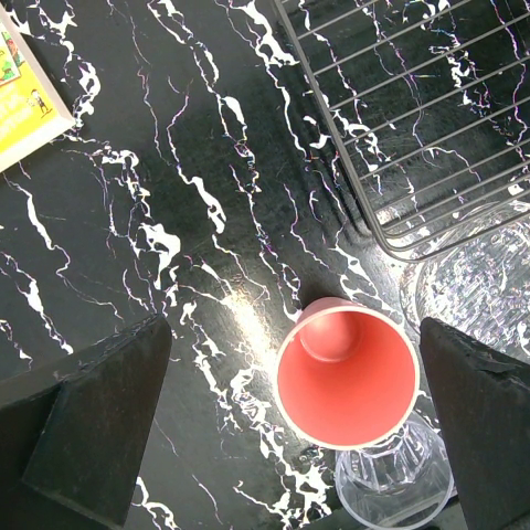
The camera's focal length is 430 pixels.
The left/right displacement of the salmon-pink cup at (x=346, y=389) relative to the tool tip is 1.4 in to the right.
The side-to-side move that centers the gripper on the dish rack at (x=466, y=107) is 5.5 in to the right.
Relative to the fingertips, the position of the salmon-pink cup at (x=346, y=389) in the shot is lower.
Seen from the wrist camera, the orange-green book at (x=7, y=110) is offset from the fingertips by 9.3 in to the left.
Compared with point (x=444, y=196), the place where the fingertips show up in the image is lower.
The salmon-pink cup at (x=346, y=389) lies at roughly 12.9 in from the camera.
